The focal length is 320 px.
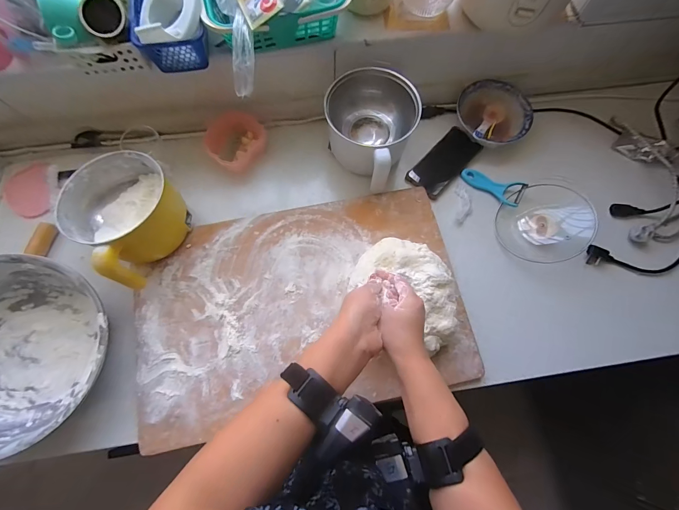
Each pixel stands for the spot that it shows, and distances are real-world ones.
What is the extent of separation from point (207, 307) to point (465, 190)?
542mm

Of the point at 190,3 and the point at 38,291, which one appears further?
the point at 38,291

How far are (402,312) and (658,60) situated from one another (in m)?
0.749

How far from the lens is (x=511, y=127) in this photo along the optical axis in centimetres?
68.4

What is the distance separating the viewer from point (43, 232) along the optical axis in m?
0.581

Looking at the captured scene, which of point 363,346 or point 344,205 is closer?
point 363,346

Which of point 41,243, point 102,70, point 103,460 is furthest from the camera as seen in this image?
point 103,460

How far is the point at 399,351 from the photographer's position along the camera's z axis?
0.364 meters

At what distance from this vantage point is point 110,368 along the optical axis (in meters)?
0.550

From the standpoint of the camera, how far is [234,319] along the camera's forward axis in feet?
1.804

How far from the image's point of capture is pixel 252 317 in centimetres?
55.4

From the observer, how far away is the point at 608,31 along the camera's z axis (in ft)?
2.069

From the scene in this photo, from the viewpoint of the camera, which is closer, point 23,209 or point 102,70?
point 102,70

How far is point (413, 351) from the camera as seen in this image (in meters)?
0.361

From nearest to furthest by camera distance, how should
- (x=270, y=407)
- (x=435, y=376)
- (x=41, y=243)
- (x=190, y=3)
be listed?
(x=270, y=407) → (x=435, y=376) → (x=190, y=3) → (x=41, y=243)

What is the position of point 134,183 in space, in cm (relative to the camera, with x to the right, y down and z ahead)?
(-37.5, -13.1, 58.3)

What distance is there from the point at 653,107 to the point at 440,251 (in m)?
0.553

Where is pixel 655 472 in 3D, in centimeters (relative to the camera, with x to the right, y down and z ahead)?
(71.9, 49.5, 72.4)

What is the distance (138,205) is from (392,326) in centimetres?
49.1

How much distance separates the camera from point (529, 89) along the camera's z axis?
28.66 inches

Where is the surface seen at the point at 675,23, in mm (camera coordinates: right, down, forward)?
(615, -423, 582)

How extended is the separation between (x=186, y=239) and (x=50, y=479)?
1380 mm

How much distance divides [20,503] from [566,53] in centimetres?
218.0
